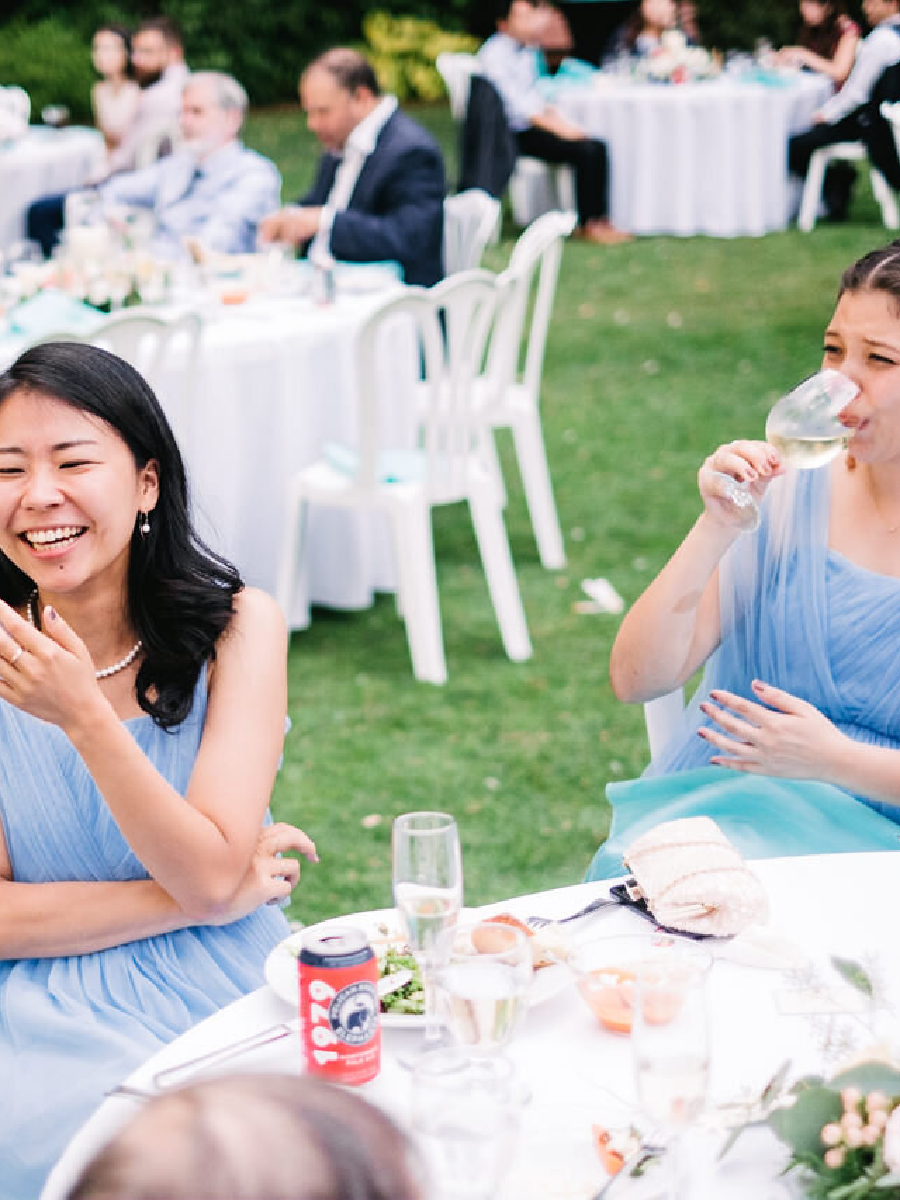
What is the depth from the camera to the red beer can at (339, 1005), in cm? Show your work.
Edge pixels: (337, 925), (341, 1083)
Physical span across the line of sight ≈ 14.6 cm
Apparent span = √((341 - 337)² + (1083 - 925)²) = 158 px
Focal length ≈ 1680 px
Distance = focal length · physical span / apparent span = 1680 · 14.6 / 158 = 155.2 cm
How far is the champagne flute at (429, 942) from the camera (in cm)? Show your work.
Edge pixels: (424, 811), (433, 1047)
Physical span across the line of sight ≈ 22.9 cm
Apparent span = √((433 - 424)² + (1047 - 811)²) = 236 px
Distance = focal length · physical span / apparent span = 1680 · 22.9 / 236 = 163.0 cm
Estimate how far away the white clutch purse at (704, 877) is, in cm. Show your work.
Edge pixels: (664, 822), (728, 937)
Physical span across the line of sight ≈ 14.1 cm
Apparent span = √((728 - 664)² + (937 - 822)²) = 132 px
Distance = focal length · physical span / apparent span = 1680 · 14.1 / 132 = 179.5 cm
